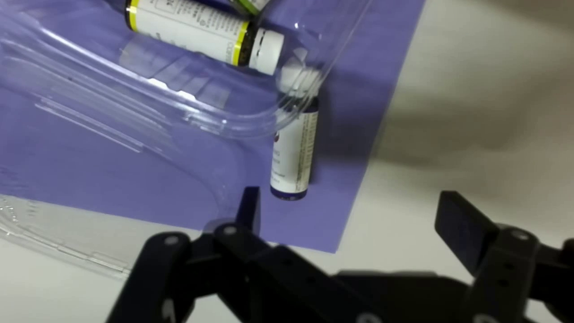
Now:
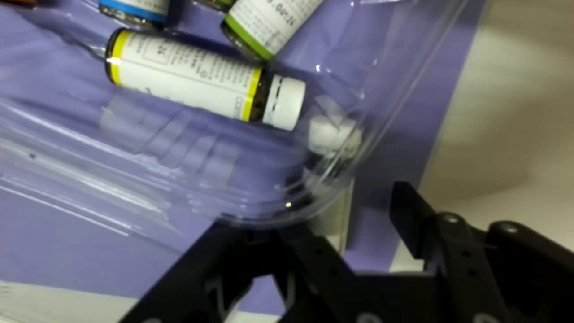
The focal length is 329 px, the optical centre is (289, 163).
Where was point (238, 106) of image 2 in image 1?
[229, 50]
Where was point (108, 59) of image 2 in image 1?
[127, 8]
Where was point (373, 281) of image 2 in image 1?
on the gripper
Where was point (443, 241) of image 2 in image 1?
on the gripper
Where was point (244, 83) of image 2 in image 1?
[234, 31]
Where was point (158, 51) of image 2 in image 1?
[167, 2]
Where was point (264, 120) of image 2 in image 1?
[250, 65]
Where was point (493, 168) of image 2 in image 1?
[438, 118]
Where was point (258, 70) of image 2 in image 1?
[246, 22]
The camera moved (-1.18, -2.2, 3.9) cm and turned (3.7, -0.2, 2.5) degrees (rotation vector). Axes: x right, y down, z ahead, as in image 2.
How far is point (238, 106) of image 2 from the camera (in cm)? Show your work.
Same point in image 1: (229, 50)
Lens distortion: small
Corrected for the turn = (229, 50) rotated by (-3.7, 0.2, -2.5) degrees = (227, 76)
Disparity in y = 76 - 106 = -30 px
Pixels from centre = 76 - 163 = -87 px
Depth = (focal length · move down - pixels from centre · move ahead) / disparity = (329 · (-2.2) - (-87) · 3.9) / (-30) = (-723.8 - (-339.3)) / (-30) = -384.5 / (-30) = 12.8 cm
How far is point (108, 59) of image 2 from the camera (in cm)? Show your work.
Same point in image 1: (127, 8)
Lens distortion: small
Corrected for the turn = (127, 8) rotated by (-3.7, 0.2, -2.5) degrees = (127, 40)
Disparity in x = 127 - 108 = 19 px
Pixels from centre = 127 - 289 = -162 px
Depth = (focal length · move right - pixels from centre · move ahead) / disparity = (329 · (-1.18) - (-162) · 3.9) / 19 = (-388.22 - (-631.8)) / 19 = 243.58 / 19 = 12.8 cm
